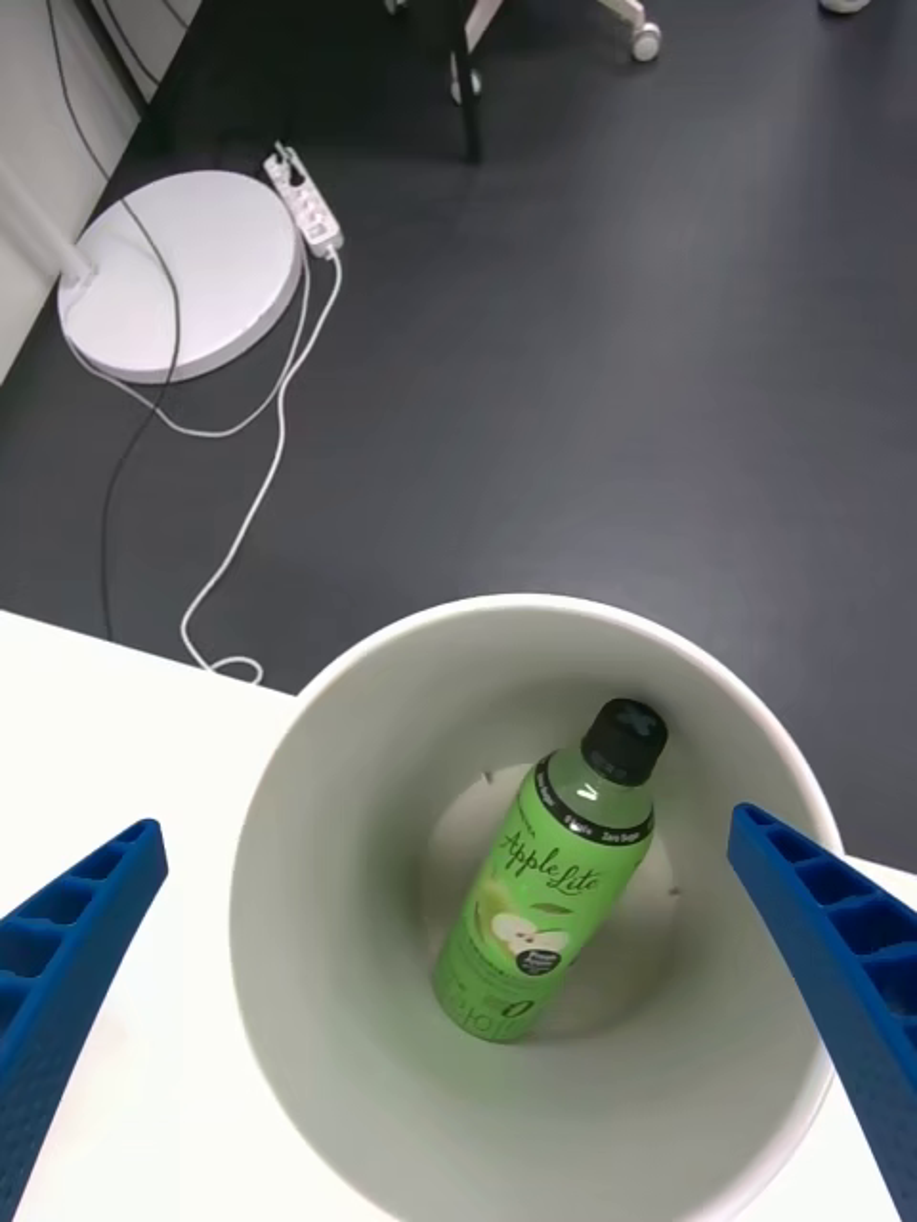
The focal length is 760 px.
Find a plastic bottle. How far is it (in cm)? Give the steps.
Location: (541, 875)
Endpoints: (495, 839), (617, 898)
Size in pixels = sqrt((617 - 495)^2 + (898 - 839)^2) = 136 px
Physical size ≈ 6.0 cm
Depth = focal length * physical size / size in pixels = 760 * 6.0 / 136 = 33.5 cm
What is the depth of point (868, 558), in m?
1.199
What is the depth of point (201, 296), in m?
1.579
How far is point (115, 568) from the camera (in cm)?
142.4
